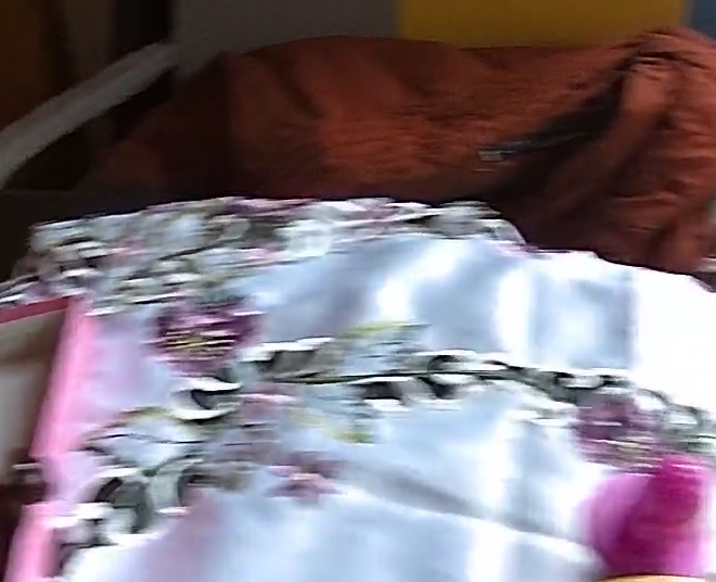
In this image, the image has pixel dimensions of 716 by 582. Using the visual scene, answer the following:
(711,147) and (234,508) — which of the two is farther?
(711,147)

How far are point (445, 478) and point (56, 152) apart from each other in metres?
0.820

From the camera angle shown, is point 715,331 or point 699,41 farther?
point 699,41

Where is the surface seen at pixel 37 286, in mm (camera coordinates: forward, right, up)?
(418, -217, 11)

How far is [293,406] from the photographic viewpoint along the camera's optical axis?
1.027 ft

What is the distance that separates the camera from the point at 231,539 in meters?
0.250

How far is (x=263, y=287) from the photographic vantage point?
399mm

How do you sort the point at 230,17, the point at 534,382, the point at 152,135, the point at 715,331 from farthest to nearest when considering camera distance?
the point at 230,17, the point at 152,135, the point at 715,331, the point at 534,382

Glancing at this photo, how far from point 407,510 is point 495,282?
0.566ft

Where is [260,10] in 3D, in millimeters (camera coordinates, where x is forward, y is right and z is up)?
(946, -143, 432)

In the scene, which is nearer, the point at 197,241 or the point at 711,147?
the point at 197,241

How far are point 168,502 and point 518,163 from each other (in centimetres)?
46.6

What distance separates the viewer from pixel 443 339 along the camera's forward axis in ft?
1.150

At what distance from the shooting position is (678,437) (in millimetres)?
292

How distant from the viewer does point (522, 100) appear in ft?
2.148

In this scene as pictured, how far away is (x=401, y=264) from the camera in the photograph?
1.331 feet

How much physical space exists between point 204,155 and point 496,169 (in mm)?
338

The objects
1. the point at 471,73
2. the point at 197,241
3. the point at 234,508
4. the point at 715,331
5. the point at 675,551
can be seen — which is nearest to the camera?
the point at 675,551

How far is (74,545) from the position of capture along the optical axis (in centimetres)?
25.0

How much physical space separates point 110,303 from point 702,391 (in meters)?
0.344

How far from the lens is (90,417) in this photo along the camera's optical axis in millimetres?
311

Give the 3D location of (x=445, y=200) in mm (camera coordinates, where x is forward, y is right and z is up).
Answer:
(611, 80, 85)

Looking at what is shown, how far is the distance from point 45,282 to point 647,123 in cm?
52.6
